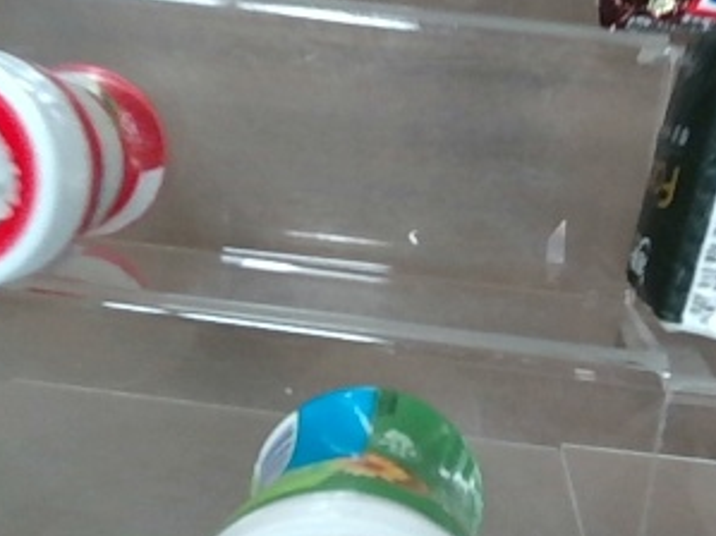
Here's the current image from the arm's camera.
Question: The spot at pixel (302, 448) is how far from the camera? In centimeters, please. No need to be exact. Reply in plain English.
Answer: Relative to the camera, the spot at pixel (302, 448) sits at a depth of 18 centimeters.

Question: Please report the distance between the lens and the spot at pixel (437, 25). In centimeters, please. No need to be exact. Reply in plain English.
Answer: The range from the camera to the spot at pixel (437, 25) is 35 centimeters.

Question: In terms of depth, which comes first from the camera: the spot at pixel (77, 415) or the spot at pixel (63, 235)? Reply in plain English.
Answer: The spot at pixel (77, 415) and the spot at pixel (63, 235) differ in depth, and the closer of them is the spot at pixel (63, 235).

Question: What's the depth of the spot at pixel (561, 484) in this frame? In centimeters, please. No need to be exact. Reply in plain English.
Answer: The spot at pixel (561, 484) is at a depth of 24 centimeters.

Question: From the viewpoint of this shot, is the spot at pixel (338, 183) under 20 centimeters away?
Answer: no

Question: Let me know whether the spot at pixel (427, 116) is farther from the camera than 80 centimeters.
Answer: no

